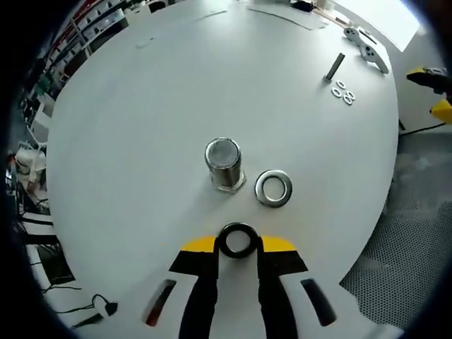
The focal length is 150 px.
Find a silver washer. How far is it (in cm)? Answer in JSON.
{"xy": [272, 173], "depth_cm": 14.2}
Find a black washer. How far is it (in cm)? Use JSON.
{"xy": [231, 227], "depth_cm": 12.8}
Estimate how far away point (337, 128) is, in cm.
15.5
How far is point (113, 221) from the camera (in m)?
0.129
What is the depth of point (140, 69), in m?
0.188
